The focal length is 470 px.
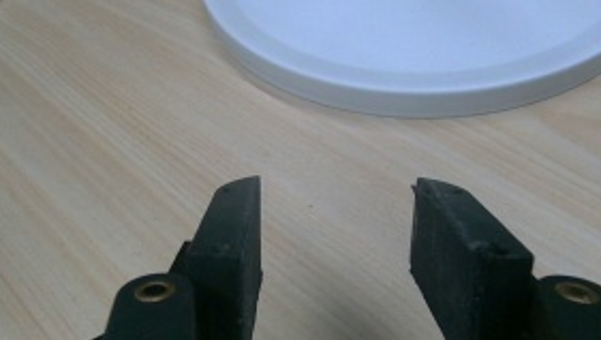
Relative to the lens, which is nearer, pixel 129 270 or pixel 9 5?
pixel 129 270

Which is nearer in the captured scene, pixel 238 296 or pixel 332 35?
pixel 238 296

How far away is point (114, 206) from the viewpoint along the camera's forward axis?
0.538 ft

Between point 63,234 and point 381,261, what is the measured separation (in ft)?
0.356

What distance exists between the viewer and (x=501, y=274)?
0.068 metres

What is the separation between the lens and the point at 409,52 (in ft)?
0.578

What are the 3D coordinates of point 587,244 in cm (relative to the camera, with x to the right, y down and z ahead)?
(8.4, 2.2, 13.5)

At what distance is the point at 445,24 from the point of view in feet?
0.602

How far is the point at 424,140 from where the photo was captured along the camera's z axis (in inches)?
6.46

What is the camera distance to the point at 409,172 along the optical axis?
6.20 inches

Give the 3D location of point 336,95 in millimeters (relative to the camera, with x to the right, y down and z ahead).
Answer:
(13, -27, 173)

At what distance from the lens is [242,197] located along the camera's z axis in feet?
0.299

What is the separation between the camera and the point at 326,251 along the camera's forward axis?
0.472 feet

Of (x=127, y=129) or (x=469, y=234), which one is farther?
(x=127, y=129)

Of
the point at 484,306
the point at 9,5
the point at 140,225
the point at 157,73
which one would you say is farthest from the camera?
the point at 9,5

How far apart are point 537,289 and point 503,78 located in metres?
0.111

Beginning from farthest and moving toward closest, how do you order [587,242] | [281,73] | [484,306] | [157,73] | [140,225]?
1. [157,73]
2. [281,73]
3. [140,225]
4. [587,242]
5. [484,306]

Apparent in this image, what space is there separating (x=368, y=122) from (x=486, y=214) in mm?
97

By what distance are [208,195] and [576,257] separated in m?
0.116

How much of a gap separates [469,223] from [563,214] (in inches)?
3.29

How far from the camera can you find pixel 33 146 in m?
0.186

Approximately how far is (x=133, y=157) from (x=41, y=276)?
52mm

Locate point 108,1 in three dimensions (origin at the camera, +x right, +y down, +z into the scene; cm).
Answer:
(-9.9, -8.7, 24.1)
